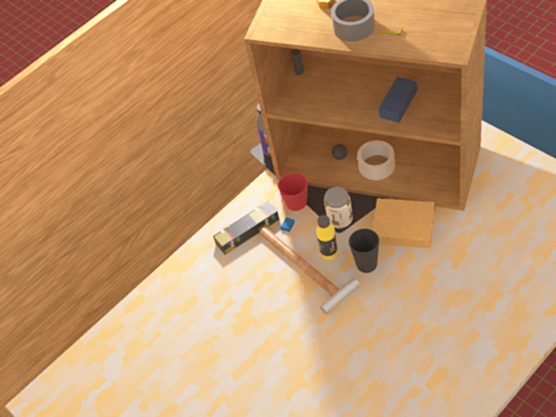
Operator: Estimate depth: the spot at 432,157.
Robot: 2.45 m
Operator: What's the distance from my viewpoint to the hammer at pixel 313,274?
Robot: 2.27 m
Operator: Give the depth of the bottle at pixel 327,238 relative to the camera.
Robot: 2.25 m
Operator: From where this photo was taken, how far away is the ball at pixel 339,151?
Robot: 2.46 m
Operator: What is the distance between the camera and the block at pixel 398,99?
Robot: 2.21 m
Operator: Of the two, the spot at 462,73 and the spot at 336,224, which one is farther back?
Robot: the spot at 336,224
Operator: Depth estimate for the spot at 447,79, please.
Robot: 2.28 m
